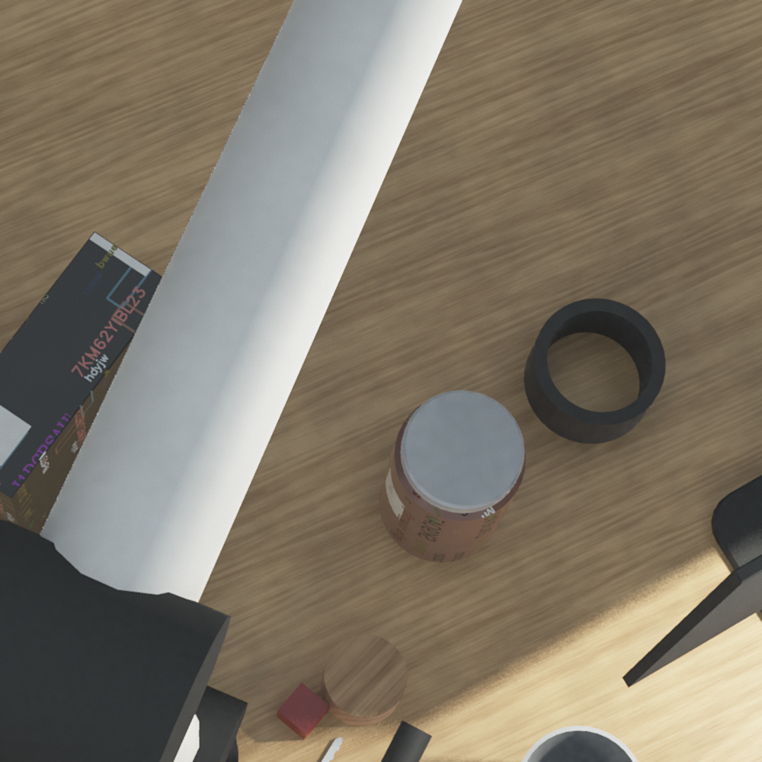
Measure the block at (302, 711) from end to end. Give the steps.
Real size ≈ 2.8 cm
Opposite edges: (289, 727), (316, 695)
Size in the image = √((316 − 289)² + (727 − 695)²) = 42 px
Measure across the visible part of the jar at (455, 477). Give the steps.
Real size ≈ 8.5 cm
Opposite edges: (393, 447), (508, 504)
Size in the image = √((508 − 393)² + (504 − 447)²) = 128 px
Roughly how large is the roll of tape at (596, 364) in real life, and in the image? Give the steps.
Real size ≈ 10.4 cm
Opposite edges: (553, 430), (633, 310)
Size in the image = √((633 − 553)² + (430 − 310)²) = 144 px
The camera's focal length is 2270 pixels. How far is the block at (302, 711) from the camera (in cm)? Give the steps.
Depth = focal length × real size / size in the image = 2270 × 2.8 / 42 = 151.3 cm
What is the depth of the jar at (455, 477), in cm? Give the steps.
Depth = focal length × real size / size in the image = 2270 × 8.5 / 128 = 150.7 cm
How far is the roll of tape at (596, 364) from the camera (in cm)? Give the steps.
Depth = focal length × real size / size in the image = 2270 × 10.4 / 144 = 163.9 cm
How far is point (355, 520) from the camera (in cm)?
161.6
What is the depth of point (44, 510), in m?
1.480
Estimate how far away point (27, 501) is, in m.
1.415
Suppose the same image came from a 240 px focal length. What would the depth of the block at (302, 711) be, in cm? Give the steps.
Depth = focal length × real size / size in the image = 240 × 2.8 / 42 = 16.0 cm
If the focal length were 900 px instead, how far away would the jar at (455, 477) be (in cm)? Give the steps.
Depth = focal length × real size / size in the image = 900 × 8.5 / 128 = 59.8 cm
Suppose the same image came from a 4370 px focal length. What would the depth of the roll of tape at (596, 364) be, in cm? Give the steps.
Depth = focal length × real size / size in the image = 4370 × 10.4 / 144 = 315.6 cm
